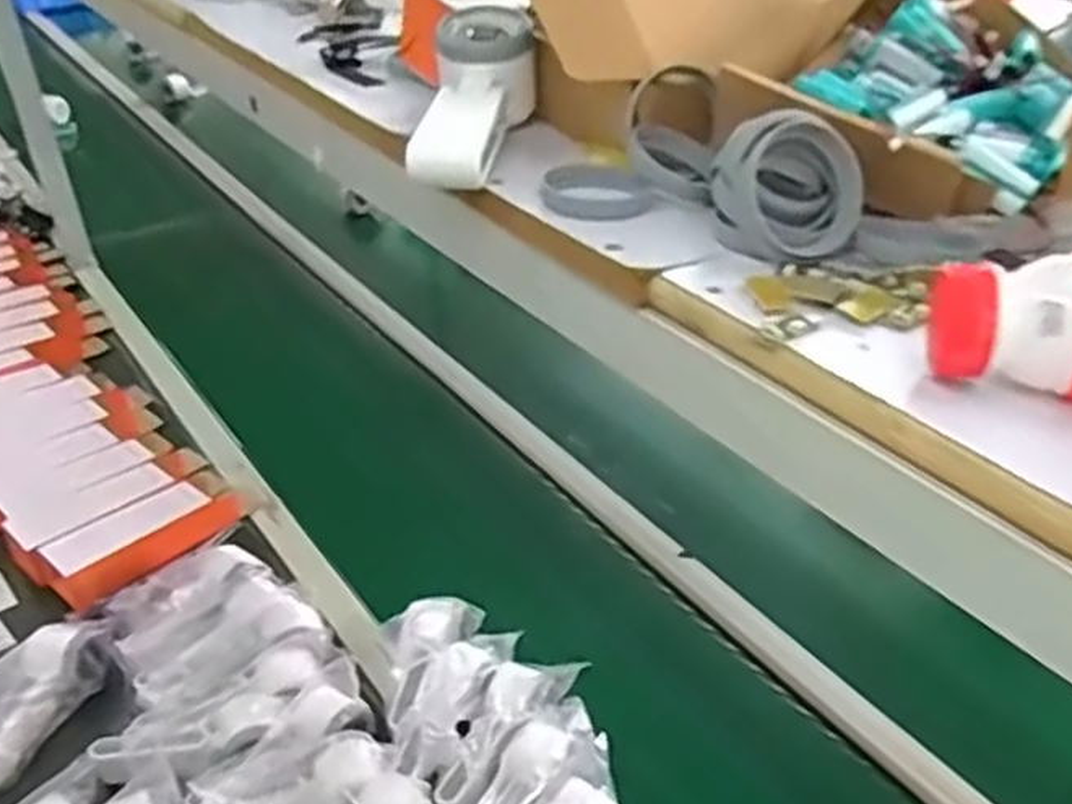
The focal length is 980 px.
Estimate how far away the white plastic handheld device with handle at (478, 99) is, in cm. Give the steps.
Opposite edges: (500, 6), (452, 191)
Actual span ≈ 10.7 cm
Apparent span = √((500 − 452)² + (191 − 6)²) = 191 px
Depth = focal length × actual span / apparent span = 980 × 10.7 / 191 = 54.9 cm
